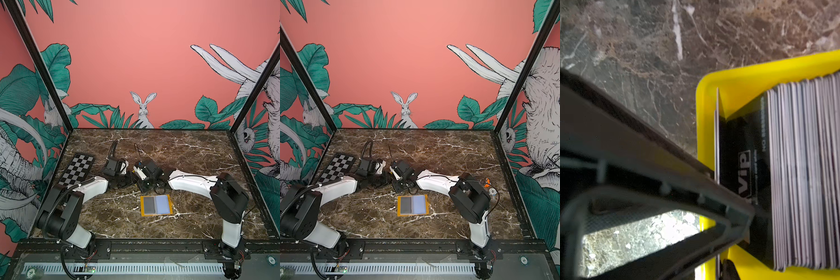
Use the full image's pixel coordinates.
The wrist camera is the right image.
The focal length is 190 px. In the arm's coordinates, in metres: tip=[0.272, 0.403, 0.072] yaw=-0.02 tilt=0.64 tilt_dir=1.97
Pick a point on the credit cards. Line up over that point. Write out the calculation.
Credit cards: pixel (832, 168)
Where the gripper would land: (725, 240)
Gap right in the image ≈ 0.061 m
Gap up in the image ≈ 0.046 m
Image right, in the arm's axes = (cos(yaw), sin(yaw)) = (cos(-0.02), sin(-0.02)) = (1.000, -0.020)
Image up, in the arm's axes = (-sin(yaw), cos(yaw)) = (0.020, 1.000)
Move = gap right · image right + gap up · image up = 0.061 · (1.000, -0.020) + 0.046 · (0.020, 1.000) = (0.062, 0.045) m
Target = tip + move = (0.272, 0.403) + (0.062, 0.045) = (0.334, 0.448) m
Distance to move = √(0.062² + 0.045²) = 0.077 m
Lined up before the move (within 0.02 m)? 0.077 ≥ 0.02, so no
